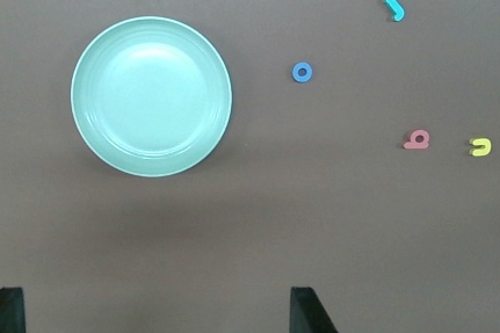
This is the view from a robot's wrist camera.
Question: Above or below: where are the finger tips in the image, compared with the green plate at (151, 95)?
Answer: Below

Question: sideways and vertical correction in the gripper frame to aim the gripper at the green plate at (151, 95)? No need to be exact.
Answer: 4 cm to the left; 7 cm up

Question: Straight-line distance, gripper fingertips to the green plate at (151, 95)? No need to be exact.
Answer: About 42 cm

